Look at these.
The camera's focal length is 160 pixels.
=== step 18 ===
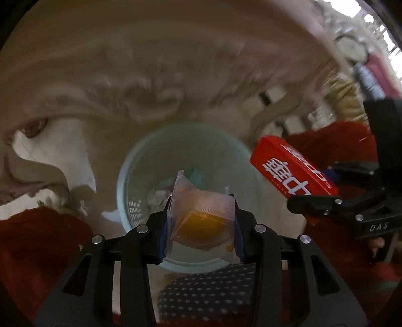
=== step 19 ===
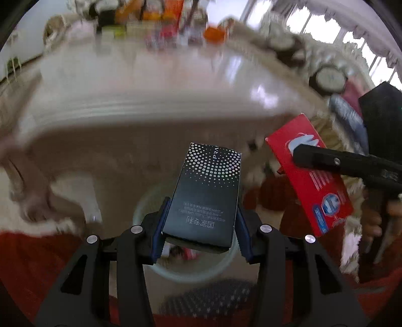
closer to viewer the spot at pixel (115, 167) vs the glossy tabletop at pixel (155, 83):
The glossy tabletop at pixel (155, 83).
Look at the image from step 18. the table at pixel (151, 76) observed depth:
128 mm.
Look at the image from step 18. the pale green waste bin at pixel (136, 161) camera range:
229 mm.
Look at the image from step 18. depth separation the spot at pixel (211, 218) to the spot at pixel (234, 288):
105 mm.
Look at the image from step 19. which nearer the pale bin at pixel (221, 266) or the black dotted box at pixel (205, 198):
The black dotted box.
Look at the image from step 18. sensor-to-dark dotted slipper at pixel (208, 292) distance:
203 mm.
